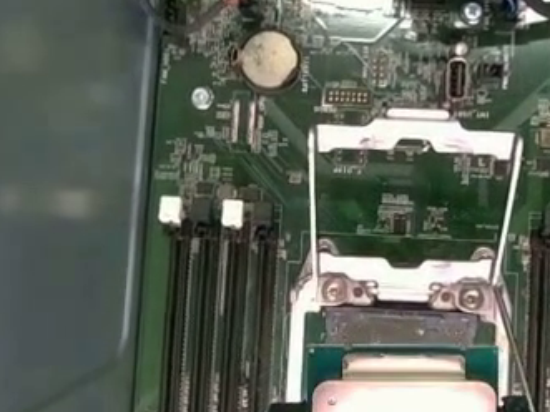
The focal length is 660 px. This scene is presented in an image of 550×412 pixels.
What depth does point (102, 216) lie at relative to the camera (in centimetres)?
21.0

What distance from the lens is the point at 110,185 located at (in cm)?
21.3

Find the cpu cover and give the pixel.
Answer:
[416, 142]

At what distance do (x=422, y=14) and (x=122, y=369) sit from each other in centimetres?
16.0

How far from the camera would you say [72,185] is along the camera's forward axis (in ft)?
0.62

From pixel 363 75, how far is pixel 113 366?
0.421 ft

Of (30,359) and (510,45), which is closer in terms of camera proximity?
(30,359)

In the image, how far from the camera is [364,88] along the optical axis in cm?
23.0

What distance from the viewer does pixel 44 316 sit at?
178 mm

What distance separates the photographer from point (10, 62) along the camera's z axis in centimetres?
15.2

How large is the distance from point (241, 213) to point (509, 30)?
114 millimetres

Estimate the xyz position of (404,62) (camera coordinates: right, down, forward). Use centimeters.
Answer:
(4.6, -5.1, 22.8)

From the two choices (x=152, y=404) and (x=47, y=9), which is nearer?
(x=47, y=9)

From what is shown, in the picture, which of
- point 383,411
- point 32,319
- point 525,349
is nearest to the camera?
point 383,411

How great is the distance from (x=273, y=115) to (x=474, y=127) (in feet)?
0.23

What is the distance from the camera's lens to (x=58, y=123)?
0.581 ft

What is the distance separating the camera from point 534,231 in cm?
21.9

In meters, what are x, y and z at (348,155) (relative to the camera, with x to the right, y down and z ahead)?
(0.026, -0.018, 0.230)
